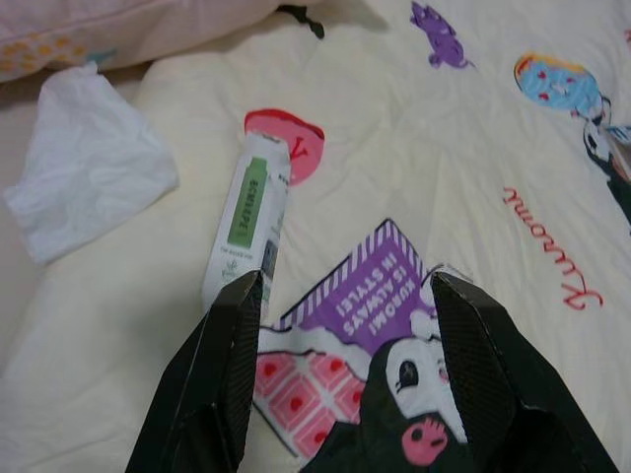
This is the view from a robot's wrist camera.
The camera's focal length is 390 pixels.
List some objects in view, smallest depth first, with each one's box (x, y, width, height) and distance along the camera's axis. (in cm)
1. white tissue: [4, 63, 174, 200], 23.8 cm
2. pink pillow: [0, 0, 283, 82], 23.9 cm

